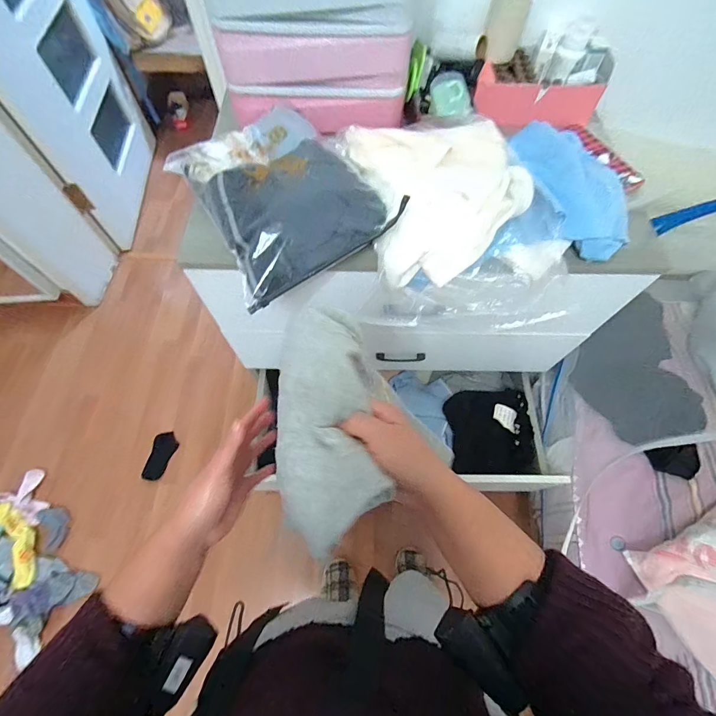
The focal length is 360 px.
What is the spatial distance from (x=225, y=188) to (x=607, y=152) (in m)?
0.685

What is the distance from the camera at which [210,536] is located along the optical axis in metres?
0.361

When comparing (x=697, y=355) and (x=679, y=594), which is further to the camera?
(x=697, y=355)

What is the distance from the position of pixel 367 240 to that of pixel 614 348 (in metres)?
0.733

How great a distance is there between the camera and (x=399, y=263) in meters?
0.536

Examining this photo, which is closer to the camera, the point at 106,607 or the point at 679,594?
the point at 106,607

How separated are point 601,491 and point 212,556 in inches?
42.41

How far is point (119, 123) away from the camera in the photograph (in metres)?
1.738

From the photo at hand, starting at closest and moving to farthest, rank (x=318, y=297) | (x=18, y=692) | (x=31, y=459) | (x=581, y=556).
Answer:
(x=18, y=692)
(x=318, y=297)
(x=581, y=556)
(x=31, y=459)

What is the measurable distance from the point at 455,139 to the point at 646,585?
0.938m

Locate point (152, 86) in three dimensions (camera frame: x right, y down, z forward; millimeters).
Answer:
(-1100, -1451, 1924)

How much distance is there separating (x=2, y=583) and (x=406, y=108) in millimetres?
1716

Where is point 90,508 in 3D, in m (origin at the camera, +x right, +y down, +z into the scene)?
(-0.949, 0.534, 1.278)

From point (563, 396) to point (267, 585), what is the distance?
1.032 m

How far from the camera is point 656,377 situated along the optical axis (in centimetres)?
85.2

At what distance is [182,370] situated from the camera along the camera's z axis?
146.3cm

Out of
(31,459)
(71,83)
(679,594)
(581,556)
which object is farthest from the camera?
(71,83)

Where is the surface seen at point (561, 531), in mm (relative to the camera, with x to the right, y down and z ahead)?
(491, 418, 869)

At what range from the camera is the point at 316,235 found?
1.676ft

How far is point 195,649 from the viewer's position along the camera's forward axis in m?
0.314

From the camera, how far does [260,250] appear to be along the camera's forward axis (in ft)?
1.619

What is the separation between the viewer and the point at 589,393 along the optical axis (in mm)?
930

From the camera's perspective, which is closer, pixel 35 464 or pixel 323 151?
pixel 323 151
